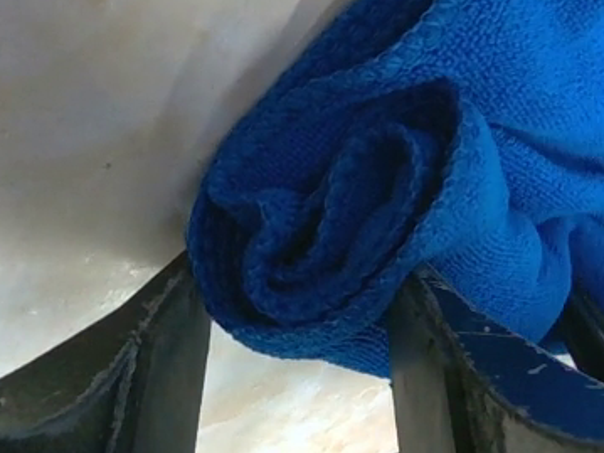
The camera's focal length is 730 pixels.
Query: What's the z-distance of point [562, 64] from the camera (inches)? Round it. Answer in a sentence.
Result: Point [562, 64] has a depth from the camera of 6in.
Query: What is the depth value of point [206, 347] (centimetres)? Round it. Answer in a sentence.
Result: Along the camera's viewing axis, point [206, 347] is 14cm out.
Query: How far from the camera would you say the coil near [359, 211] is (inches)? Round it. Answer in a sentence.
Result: From where the picture was taken, the coil near [359, 211] is about 5in away.
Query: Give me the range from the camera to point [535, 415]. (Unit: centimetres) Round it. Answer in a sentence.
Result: Point [535, 415] is at a depth of 7cm.
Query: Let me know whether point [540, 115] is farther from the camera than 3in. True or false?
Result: true
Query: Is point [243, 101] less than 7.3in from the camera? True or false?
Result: true
